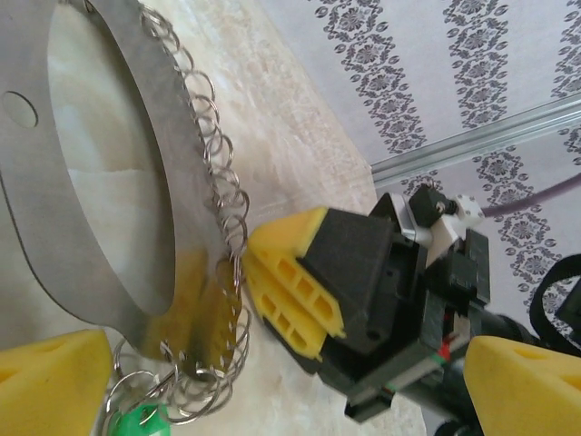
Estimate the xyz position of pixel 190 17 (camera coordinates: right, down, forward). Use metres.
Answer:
(-0.060, -0.130, 0.226)

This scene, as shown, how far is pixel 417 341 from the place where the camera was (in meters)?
0.127

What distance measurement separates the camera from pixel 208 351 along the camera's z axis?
157 millimetres

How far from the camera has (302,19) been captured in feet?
1.379

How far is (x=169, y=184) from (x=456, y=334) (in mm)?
136

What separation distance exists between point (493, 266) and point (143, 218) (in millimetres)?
599

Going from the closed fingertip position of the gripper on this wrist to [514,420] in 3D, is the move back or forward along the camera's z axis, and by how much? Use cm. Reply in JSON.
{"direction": "back", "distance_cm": 1.9}

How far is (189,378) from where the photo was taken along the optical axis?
14.5cm

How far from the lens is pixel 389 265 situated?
0.173 meters

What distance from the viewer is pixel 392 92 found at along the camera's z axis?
54.4 centimetres

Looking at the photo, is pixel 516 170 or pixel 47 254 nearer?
pixel 47 254

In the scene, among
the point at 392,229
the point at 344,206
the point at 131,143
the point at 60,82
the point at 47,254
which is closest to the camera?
the point at 47,254

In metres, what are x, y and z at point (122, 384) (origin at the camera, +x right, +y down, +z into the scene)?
(-0.055, 0.055, 0.119)

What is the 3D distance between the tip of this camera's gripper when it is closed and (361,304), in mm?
55

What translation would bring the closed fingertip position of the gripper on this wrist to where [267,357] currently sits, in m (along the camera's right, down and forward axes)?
(-0.010, 0.042, 0.105)

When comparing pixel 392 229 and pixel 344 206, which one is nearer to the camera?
pixel 392 229

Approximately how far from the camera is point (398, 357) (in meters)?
0.137

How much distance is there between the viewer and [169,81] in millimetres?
188

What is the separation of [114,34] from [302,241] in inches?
5.00

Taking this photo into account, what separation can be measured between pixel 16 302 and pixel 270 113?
241mm

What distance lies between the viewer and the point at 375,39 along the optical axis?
45.6 cm

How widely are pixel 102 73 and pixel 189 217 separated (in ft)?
0.236

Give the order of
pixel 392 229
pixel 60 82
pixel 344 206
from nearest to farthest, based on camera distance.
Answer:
pixel 60 82 < pixel 392 229 < pixel 344 206

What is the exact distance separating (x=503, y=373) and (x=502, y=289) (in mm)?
579

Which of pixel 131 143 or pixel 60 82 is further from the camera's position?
pixel 131 143

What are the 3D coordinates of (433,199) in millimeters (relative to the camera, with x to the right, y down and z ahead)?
(90, -13, 216)

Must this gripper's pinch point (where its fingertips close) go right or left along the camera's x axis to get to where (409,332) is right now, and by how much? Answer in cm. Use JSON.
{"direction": "right", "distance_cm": 4.7}
